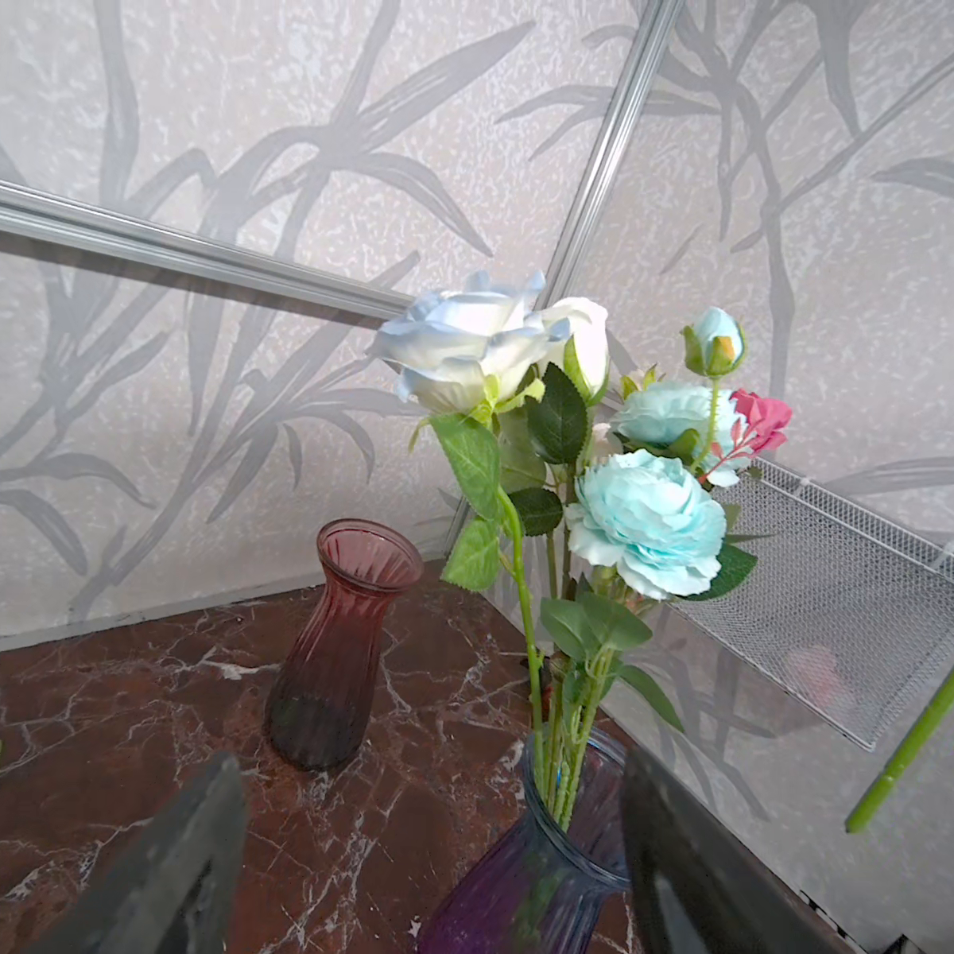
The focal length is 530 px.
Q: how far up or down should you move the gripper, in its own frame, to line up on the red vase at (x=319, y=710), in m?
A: 0.316m down
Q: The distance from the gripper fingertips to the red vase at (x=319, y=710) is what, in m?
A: Around 0.441m
